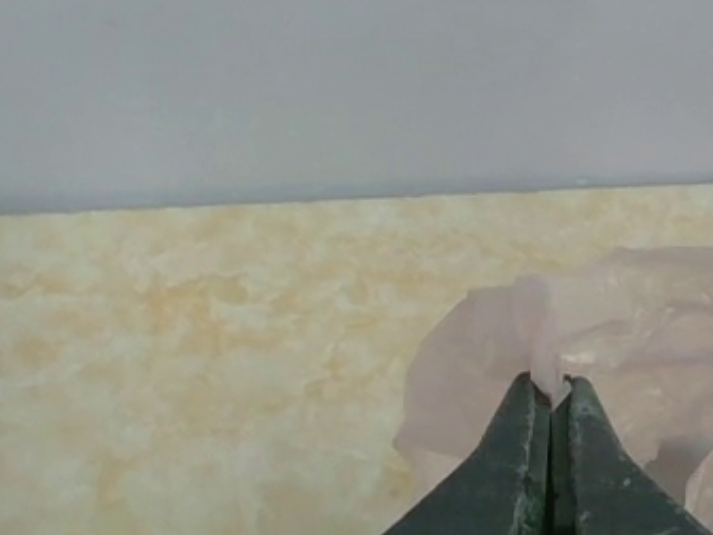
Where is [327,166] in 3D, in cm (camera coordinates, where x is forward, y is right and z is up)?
(77.9, -2.0, 8.3)

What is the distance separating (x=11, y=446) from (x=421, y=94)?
0.377 m

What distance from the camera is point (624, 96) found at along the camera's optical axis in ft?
2.565

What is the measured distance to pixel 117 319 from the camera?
2.325 ft

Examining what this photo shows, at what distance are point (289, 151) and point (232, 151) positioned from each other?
4.4 cm

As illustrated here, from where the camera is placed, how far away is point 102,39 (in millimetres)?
631

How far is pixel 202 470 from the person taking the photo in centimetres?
65.6

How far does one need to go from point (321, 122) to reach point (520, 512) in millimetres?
664

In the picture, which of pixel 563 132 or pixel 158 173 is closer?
pixel 158 173

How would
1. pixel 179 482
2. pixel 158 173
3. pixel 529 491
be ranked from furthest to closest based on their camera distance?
pixel 158 173 → pixel 179 482 → pixel 529 491

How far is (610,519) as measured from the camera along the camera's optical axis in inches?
3.26

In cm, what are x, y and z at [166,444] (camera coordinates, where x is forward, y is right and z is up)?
(66.2, -12.4, -12.0)

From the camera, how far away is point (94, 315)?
27.86 inches

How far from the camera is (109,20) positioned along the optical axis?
619 millimetres

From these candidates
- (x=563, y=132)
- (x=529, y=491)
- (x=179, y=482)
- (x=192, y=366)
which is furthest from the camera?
(x=563, y=132)

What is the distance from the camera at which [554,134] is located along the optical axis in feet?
2.653

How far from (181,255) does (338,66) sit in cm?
19.2

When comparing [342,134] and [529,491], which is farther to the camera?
[342,134]

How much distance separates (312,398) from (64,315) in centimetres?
18.2

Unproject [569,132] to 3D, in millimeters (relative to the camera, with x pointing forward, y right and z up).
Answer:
(808, 192, 122)

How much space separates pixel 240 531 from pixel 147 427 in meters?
0.097

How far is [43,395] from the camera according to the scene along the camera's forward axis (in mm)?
667
